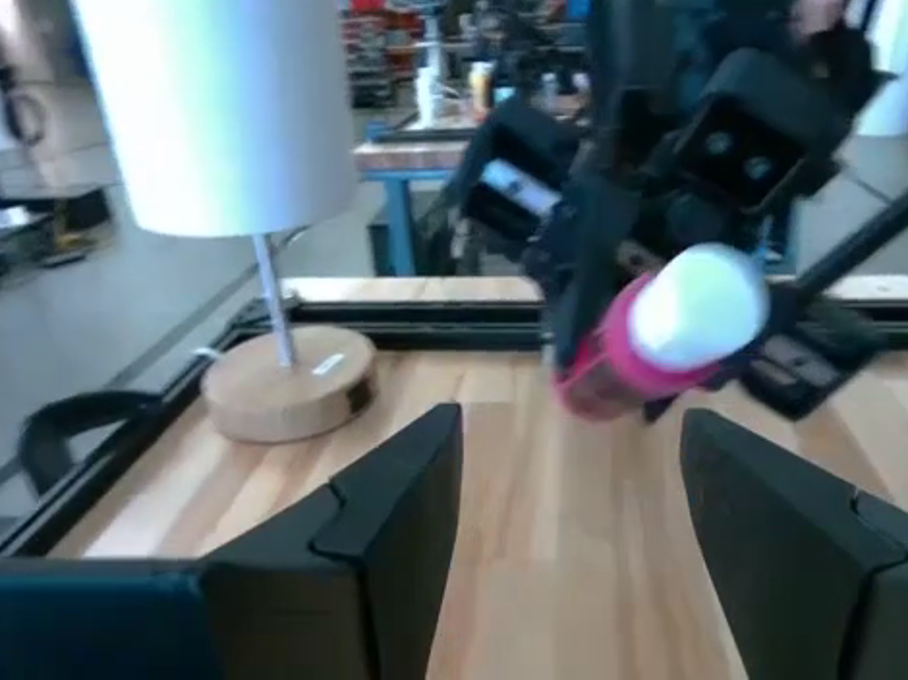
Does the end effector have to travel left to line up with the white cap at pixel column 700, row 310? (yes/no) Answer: No
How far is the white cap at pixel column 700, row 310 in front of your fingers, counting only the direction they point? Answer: 4.7 centimeters
